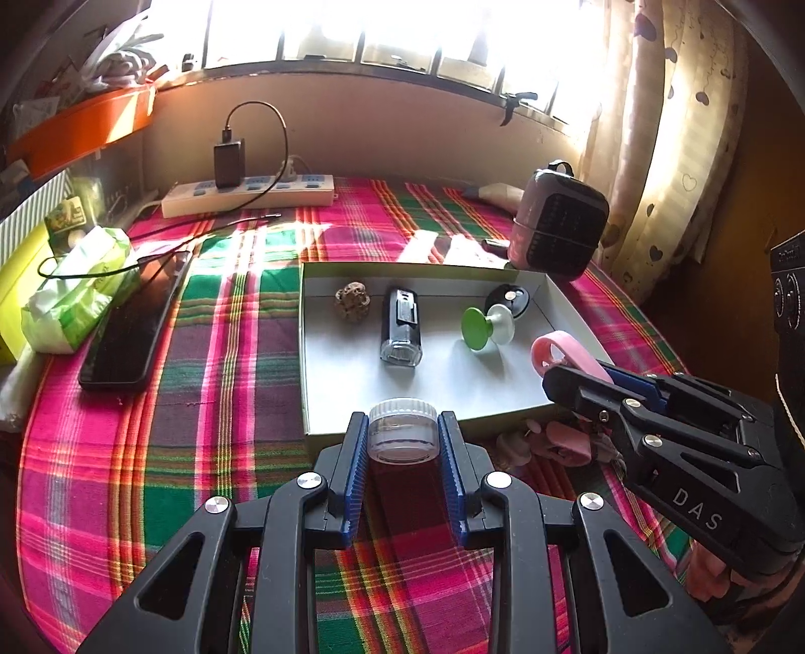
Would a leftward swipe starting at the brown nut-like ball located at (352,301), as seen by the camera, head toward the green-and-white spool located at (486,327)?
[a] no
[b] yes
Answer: [a] no
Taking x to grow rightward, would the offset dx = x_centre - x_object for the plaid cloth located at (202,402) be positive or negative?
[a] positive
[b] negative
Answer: [a] positive
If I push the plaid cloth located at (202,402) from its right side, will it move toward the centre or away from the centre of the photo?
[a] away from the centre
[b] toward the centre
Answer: [a] away from the centre
